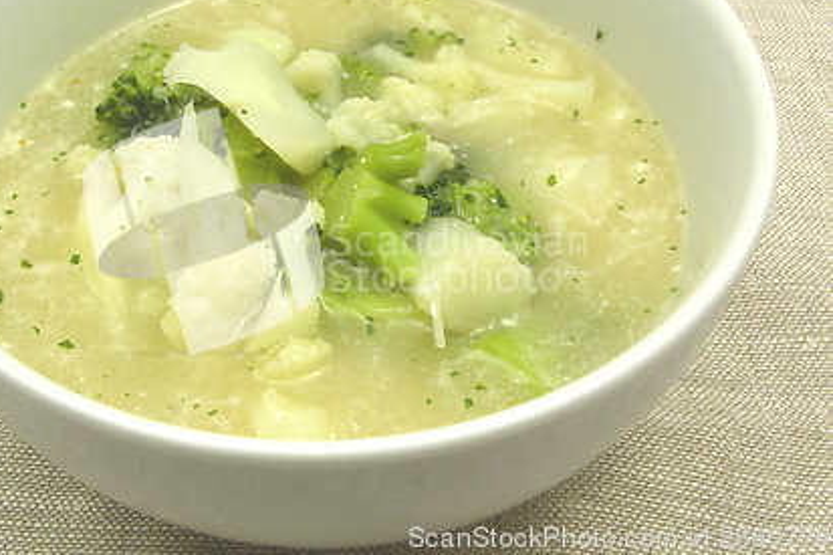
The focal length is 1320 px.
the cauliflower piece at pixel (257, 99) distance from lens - 0.234 metres
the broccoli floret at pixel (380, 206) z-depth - 0.225 metres
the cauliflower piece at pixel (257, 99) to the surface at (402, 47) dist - 0.047 metres
